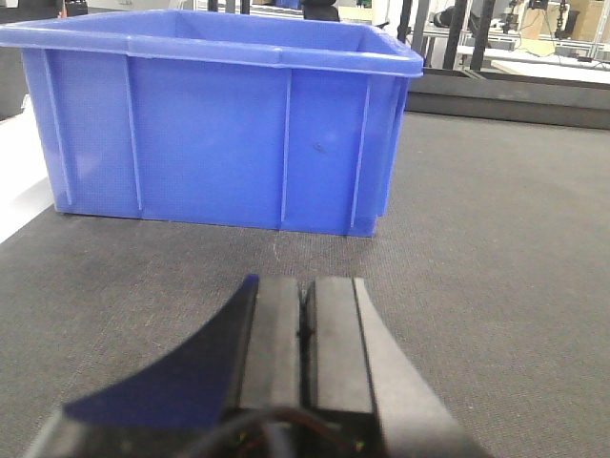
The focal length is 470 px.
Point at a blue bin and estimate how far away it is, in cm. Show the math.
Location: (219, 142)
Opposite edges: (32, 104), (398, 132)
Size in the image = √((398 − 32)² + (132 − 104)²) = 367 px
Real size ≈ 32.1 cm
Depth = focal length × real size / size in the image = 470 × 32.1 / 367 = 41.1 cm
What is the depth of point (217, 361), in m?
0.08
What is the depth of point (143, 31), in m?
0.65
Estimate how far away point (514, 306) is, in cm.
37.5
